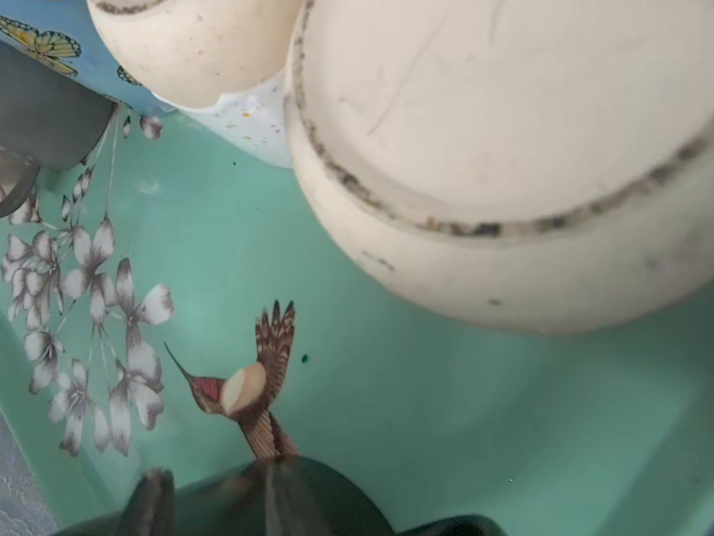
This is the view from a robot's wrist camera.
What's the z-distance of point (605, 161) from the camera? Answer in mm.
75 mm

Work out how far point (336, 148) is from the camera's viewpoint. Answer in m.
0.088 m

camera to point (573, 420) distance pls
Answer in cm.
16.0 cm

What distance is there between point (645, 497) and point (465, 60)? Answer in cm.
11.6 cm

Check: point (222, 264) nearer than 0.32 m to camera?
Yes

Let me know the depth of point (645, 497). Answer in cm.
14.9 cm

